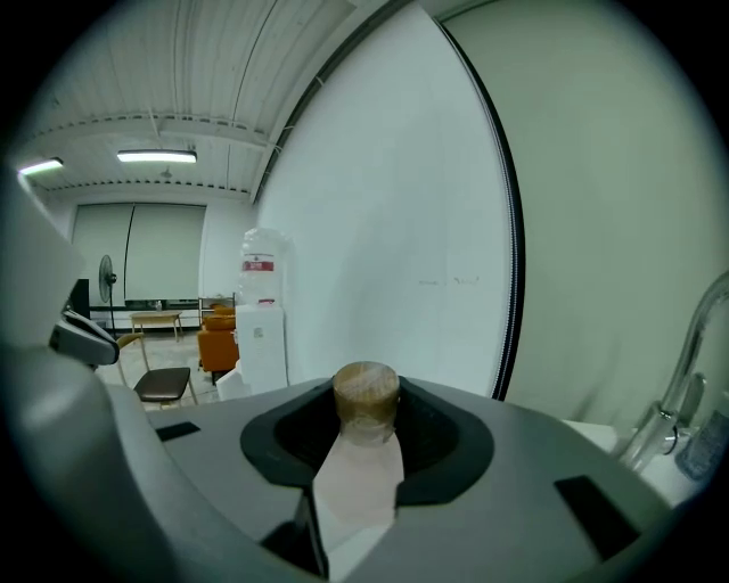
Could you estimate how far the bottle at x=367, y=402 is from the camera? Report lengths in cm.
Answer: 7.8 centimetres, roughly.
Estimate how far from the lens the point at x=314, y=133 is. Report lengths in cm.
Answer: Roughly 84.5 centimetres from the viewpoint.
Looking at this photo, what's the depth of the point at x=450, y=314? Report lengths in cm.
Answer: Somewhere near 27.8 centimetres.
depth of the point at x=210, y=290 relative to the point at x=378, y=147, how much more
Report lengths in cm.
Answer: The point at x=210, y=290 is farther by 235.8 centimetres.
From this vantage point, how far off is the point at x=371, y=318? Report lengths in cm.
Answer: The depth is 42.5 centimetres.
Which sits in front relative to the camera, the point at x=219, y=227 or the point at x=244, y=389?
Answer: That would be the point at x=244, y=389.
